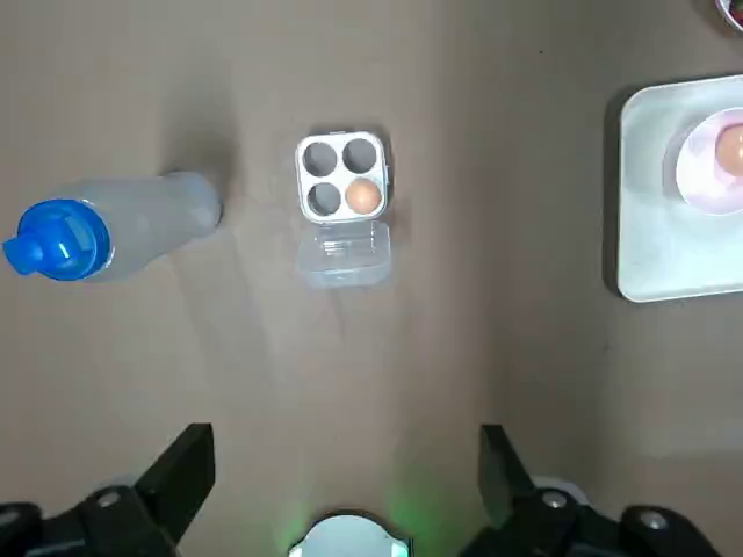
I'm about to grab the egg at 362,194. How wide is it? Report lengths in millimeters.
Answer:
I'd estimate 42 mm.
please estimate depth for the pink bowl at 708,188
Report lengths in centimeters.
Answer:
55.1 cm.
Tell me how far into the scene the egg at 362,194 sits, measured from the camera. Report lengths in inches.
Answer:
20.6 in.
